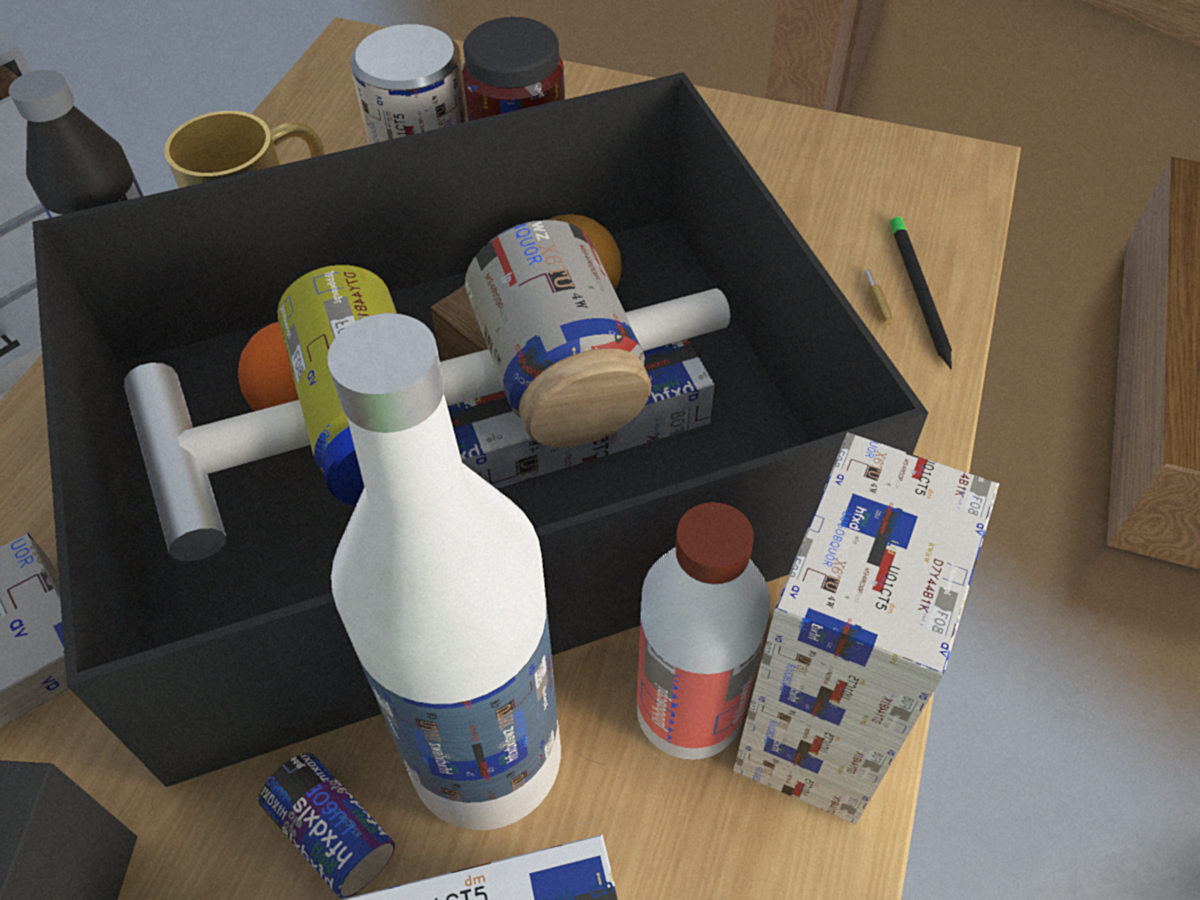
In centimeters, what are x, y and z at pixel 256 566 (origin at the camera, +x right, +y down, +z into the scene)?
(-19.4, 6.6, 59.8)

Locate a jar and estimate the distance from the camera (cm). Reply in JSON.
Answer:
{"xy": [557, 334], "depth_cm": 54.2}

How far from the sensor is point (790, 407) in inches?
26.02

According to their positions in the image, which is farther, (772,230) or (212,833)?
(772,230)

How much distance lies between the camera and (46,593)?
55.9cm

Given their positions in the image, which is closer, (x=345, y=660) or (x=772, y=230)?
(x=345, y=660)

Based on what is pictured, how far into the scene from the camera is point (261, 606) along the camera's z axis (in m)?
0.583

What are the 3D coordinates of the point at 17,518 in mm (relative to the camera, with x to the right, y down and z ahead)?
(-342, 40, 622)

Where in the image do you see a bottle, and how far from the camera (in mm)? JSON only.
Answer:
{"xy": [441, 590], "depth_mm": 349}

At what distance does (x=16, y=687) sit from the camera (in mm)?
531

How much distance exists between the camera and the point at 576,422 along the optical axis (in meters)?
0.569

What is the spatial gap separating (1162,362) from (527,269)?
1413mm

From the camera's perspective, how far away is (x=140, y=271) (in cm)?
64.4

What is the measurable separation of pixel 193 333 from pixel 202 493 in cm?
21.2

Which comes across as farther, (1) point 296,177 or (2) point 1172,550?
(2) point 1172,550

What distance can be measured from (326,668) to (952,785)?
119.7 centimetres

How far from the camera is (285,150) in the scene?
32.53 inches

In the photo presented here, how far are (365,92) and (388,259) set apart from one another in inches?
4.45

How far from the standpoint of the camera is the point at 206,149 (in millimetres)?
729
